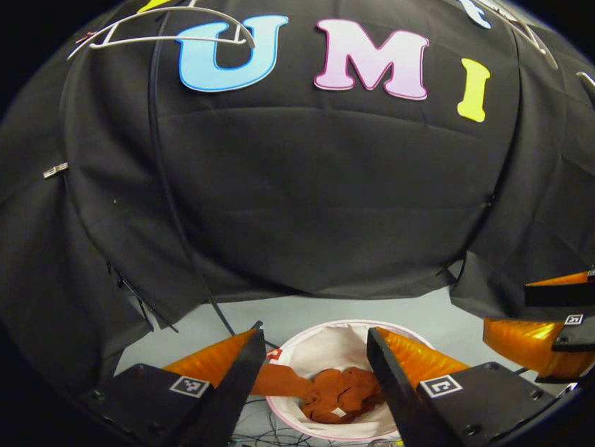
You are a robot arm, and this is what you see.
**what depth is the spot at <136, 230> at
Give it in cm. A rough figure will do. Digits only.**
73

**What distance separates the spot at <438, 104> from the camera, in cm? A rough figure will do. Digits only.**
50

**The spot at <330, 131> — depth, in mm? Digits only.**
540

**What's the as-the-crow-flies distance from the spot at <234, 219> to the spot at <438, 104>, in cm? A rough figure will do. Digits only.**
75

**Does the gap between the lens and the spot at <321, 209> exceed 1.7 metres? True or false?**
False

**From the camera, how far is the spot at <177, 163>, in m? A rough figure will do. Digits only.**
0.58

